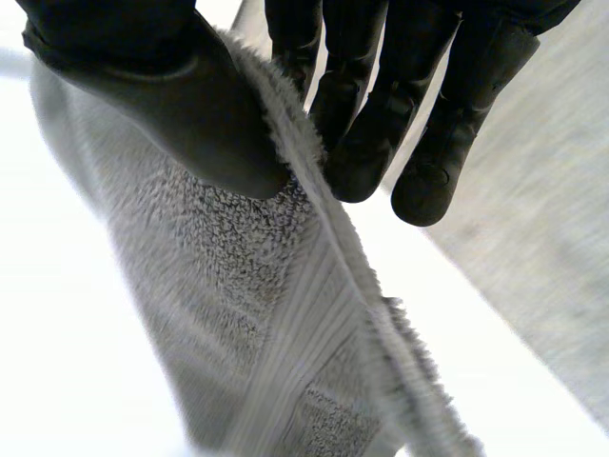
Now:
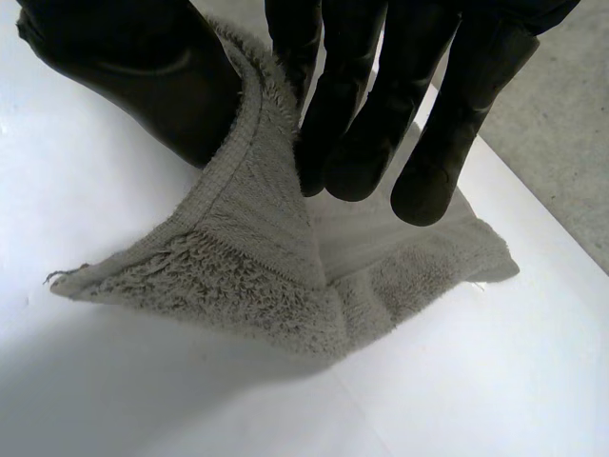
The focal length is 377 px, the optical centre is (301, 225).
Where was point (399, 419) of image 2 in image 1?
out of view
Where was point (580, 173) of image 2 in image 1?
[551, 314]
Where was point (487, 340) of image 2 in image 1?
out of view
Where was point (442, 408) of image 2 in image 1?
out of view
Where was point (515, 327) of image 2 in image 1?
out of view
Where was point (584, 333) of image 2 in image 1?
out of view
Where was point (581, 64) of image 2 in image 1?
[538, 221]
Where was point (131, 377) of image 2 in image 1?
out of view
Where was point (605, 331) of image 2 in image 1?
out of view
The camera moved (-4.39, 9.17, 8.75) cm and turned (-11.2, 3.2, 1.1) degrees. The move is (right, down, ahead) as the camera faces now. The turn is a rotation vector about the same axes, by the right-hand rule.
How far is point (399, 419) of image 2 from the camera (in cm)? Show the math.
Match in image 1: out of view, so can't triangulate
Depth by eye: about 20.1 cm
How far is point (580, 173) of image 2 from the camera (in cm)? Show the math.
Match in image 1: (551, 314)
Lens distortion: small
With the camera's turn undone = (551, 314) rotated by (11.2, -3.2, -1.1) degrees = (517, 233)
Shift in x = 517 - 580 = -63 px
Pixels from centre = 517 - 301 = 216 px
Depth = (focal length * move right - pixels from centre * move ahead) / shift = (377 * (-4.39) - 216 * 8.75) / (-63) = (-1655.03 - 1890) / (-63) = -3545.03 / (-63) = 56.3 cm
